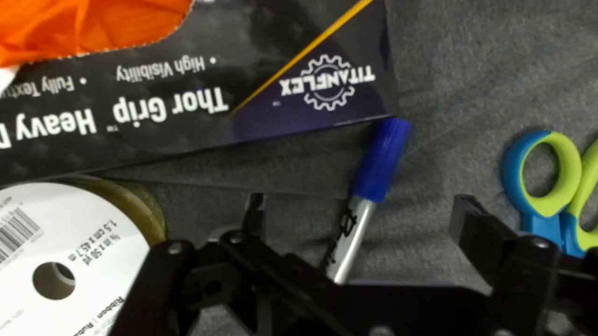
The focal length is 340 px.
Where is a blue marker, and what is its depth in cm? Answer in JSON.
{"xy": [381, 161], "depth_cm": 18.2}
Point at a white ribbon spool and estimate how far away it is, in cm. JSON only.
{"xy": [94, 233], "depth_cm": 16.8}
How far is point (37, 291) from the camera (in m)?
0.172
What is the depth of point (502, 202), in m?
0.207
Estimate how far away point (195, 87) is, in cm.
12.7
